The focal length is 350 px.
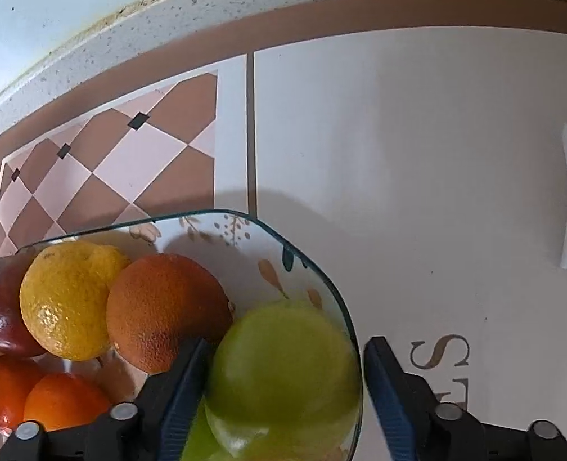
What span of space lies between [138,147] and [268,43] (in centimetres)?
10.8

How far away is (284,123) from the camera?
0.18 meters

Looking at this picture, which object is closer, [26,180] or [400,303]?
[400,303]

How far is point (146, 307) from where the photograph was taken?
12.1 centimetres

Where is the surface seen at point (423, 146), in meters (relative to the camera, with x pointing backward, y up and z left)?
(-0.160, 0.043, -0.070)

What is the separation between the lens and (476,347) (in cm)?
13.5

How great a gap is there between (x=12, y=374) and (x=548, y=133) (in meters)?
0.35

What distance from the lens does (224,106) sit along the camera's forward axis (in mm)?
197

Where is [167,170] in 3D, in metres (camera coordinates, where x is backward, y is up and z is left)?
(-0.200, 0.037, 0.070)

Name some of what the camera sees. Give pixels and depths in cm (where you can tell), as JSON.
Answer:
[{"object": "glass plate", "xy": [327, 287]}, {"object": "green apple", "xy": [284, 382], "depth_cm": 8.8}]

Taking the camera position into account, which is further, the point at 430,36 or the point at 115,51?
the point at 115,51

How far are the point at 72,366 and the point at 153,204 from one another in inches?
4.89

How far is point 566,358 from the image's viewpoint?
11.9 cm

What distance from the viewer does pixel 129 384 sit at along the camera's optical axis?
173 mm

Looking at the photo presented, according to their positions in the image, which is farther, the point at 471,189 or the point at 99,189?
the point at 99,189

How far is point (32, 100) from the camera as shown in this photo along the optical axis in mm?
245

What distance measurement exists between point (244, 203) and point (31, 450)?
0.15 meters

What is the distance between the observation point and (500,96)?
0.15 metres
